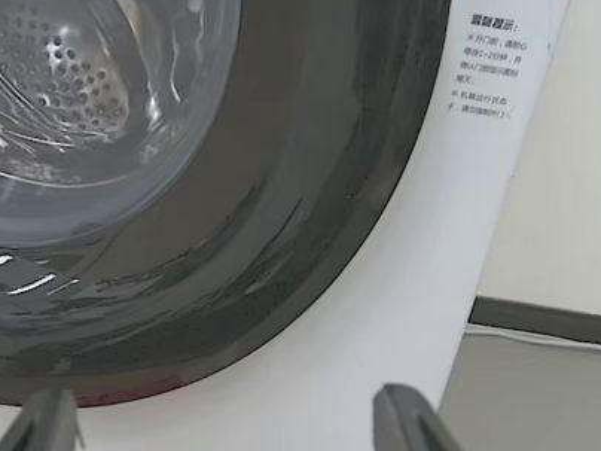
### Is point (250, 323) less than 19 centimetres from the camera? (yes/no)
No

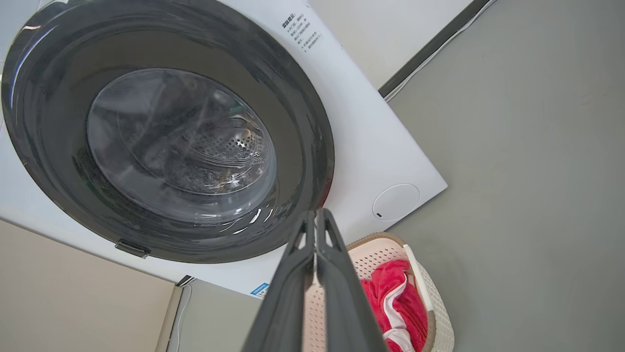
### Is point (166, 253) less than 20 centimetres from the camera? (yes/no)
No

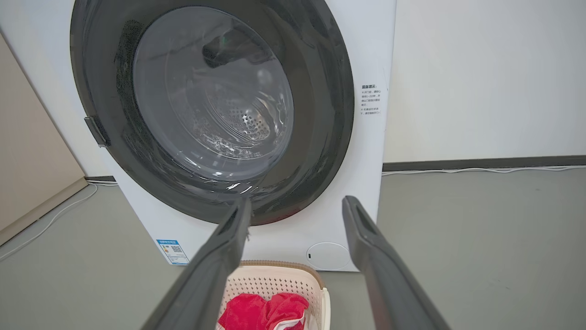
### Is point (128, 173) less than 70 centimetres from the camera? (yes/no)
Yes

